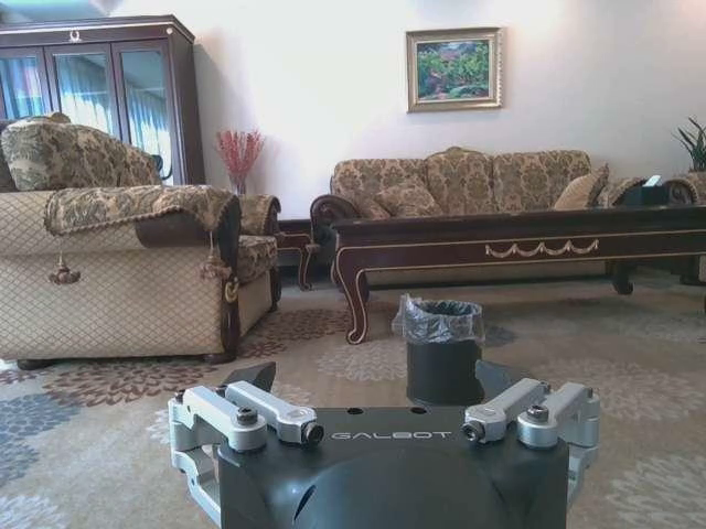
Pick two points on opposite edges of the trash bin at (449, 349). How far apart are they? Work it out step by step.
True size ≈ 20.5 cm
Opposite edges: (407, 349), (481, 349)
Apparent size = 481 - 407 = 74 px
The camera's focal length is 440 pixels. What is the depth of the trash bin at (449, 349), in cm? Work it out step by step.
Depth = focal length × true size / apparent size = 440 × 20.5 / 74 = 121.9 cm
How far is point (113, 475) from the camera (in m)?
0.963
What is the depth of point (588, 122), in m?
3.712
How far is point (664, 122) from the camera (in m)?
3.693
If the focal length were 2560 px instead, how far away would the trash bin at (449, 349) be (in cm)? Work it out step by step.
Depth = focal length × true size / apparent size = 2560 × 20.5 / 74 = 709.2 cm
